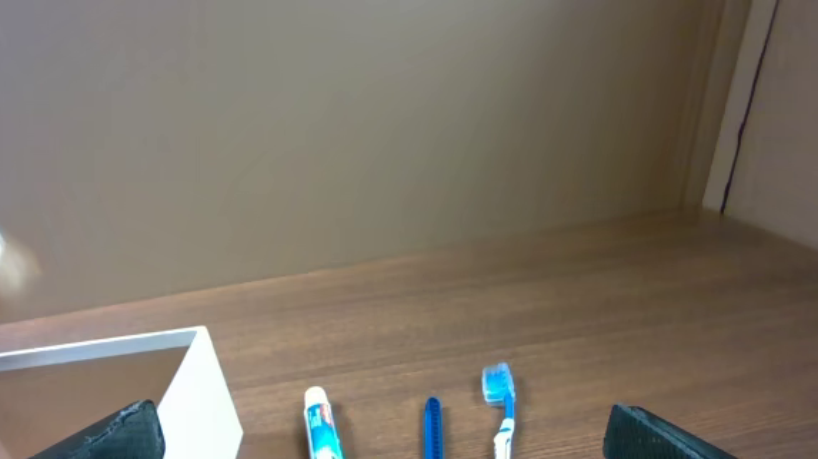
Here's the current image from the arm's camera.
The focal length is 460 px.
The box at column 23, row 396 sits 0.328 metres from the camera.
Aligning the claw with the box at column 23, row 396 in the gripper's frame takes 0.268 metres to the left and 0.158 metres down.
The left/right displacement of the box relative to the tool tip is 0.268 metres to the left.
